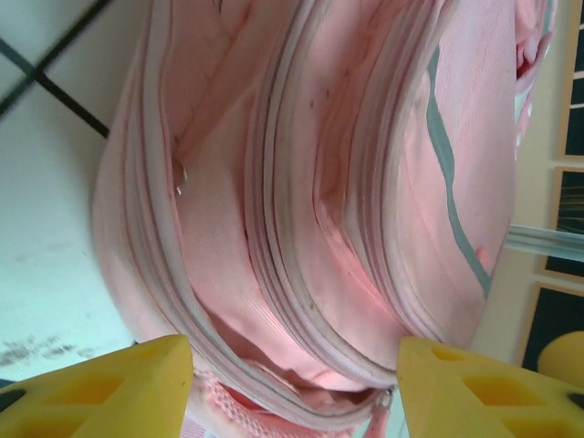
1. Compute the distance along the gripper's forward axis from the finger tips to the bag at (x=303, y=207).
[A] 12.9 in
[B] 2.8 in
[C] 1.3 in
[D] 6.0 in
C
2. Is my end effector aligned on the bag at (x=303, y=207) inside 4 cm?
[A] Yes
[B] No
A
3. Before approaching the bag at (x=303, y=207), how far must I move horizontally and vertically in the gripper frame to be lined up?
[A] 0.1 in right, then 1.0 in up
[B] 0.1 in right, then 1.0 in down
A
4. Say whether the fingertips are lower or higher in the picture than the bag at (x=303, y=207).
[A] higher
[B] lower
B
